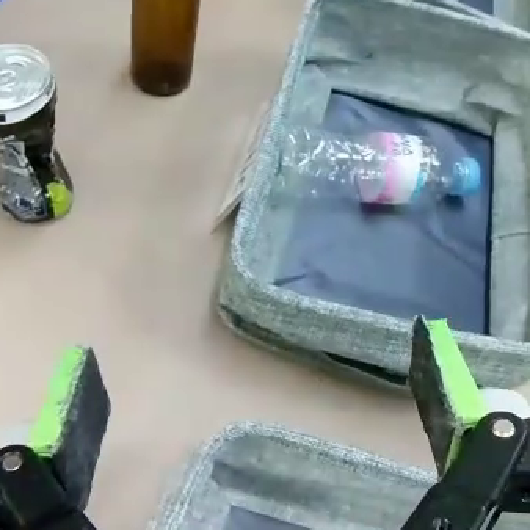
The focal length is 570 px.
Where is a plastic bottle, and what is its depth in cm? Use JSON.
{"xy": [386, 166], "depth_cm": 40.2}
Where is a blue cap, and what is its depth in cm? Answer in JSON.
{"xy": [468, 174], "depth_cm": 42.6}
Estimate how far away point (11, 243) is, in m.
0.385
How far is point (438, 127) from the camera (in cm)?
49.6
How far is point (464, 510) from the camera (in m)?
0.074
